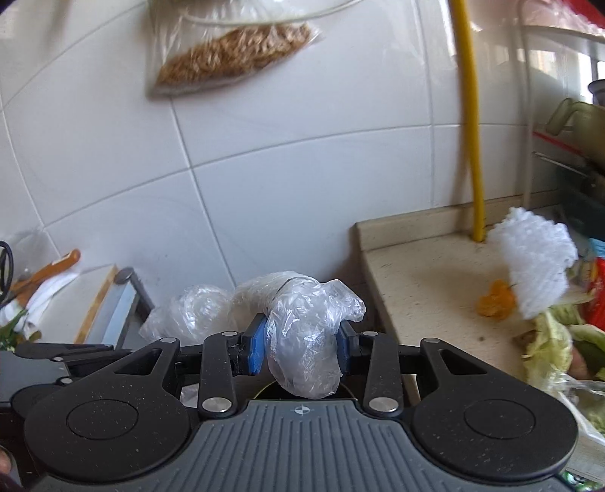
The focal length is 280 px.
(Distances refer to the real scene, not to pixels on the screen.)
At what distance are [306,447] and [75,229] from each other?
18.58 inches

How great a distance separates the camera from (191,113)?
11.03 inches

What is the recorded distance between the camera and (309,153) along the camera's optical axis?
1.065 ft

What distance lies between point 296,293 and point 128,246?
0.36m

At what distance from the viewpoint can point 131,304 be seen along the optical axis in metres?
0.38

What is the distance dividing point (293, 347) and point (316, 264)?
0.30 m

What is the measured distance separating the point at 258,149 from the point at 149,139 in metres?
0.14

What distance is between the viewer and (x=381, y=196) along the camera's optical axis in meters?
0.36

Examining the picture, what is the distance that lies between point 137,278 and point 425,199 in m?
0.46

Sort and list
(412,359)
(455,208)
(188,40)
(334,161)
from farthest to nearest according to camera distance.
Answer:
1. (455,208)
2. (334,161)
3. (188,40)
4. (412,359)

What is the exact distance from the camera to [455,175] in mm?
352

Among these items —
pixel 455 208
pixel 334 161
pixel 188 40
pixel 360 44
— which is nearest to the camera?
pixel 188 40

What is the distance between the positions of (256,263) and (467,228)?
0.33 m

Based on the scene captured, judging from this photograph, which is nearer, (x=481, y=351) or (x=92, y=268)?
(x=481, y=351)

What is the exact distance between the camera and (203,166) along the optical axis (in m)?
0.32

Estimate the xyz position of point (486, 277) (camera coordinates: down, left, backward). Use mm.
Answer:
(27, -245, -321)

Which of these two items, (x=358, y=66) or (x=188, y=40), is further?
(x=358, y=66)

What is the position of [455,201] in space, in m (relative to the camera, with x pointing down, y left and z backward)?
(-0.084, -0.229, -0.377)

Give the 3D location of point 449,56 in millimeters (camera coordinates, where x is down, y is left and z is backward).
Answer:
(-254, -184, -256)

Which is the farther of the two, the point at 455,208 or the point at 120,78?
the point at 455,208

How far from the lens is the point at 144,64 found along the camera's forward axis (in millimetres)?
232

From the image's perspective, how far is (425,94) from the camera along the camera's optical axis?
0.944ft

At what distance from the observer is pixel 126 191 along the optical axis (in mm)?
321
